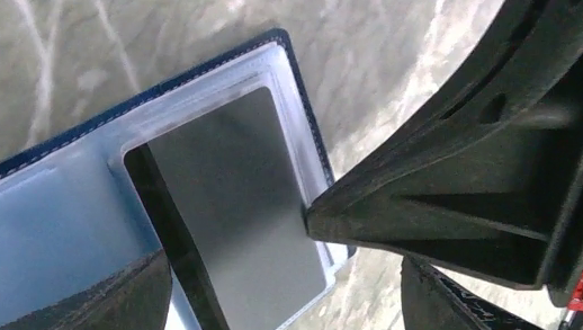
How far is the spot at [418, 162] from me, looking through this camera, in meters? 0.145m
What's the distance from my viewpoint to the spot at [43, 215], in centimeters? 13.9cm
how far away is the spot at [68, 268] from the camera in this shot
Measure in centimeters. 14.3cm
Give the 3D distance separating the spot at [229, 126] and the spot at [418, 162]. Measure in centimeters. 6.1cm
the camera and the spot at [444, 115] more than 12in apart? no
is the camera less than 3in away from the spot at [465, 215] no
